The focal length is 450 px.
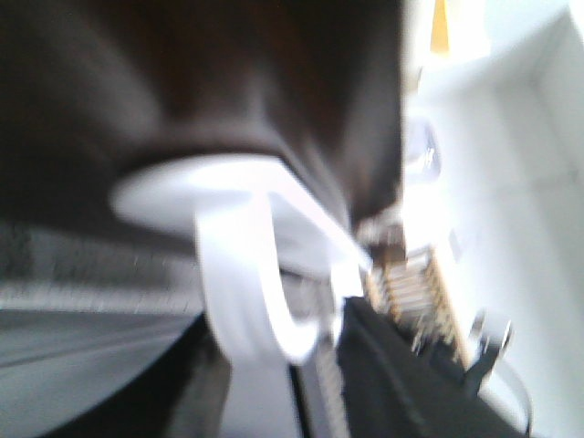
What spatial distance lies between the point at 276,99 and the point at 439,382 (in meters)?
0.055

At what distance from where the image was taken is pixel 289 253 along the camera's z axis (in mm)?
149

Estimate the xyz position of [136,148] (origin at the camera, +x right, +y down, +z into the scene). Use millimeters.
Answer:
(-24, -8, 69)

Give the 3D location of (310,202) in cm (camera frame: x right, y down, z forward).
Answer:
(0.4, 0.0, 10.4)

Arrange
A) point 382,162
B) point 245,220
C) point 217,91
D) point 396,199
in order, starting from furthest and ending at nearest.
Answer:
point 396,199, point 382,162, point 245,220, point 217,91

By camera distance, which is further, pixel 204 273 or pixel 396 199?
pixel 396 199

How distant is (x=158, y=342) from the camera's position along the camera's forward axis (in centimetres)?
8.7

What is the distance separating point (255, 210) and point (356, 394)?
2.06 inches

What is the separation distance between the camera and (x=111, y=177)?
76mm

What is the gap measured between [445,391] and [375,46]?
0.056m

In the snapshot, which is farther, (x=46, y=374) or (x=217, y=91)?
(x=46, y=374)

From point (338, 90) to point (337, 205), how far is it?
5.7cm

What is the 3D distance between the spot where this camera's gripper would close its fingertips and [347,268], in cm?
10.8

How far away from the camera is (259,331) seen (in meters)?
0.082

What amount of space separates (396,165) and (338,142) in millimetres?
25

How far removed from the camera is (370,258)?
248 mm

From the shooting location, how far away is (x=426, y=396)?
79 mm

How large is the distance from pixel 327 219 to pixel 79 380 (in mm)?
99

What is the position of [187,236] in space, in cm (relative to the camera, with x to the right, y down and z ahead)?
(-2.5, 0.9, 10.9)

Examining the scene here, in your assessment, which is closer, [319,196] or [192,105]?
[192,105]

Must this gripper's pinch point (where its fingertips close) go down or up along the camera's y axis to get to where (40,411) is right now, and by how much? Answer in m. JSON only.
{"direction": "down", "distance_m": 0.029}

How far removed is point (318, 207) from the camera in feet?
0.367

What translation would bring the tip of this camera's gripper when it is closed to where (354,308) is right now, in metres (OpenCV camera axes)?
(0.016, -0.006, -0.002)

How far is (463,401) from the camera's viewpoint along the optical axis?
0.072 metres

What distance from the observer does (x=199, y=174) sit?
72 millimetres

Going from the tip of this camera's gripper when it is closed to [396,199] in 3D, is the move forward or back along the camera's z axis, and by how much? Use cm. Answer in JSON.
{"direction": "forward", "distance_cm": 2.2}

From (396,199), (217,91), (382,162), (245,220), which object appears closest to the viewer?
(217,91)
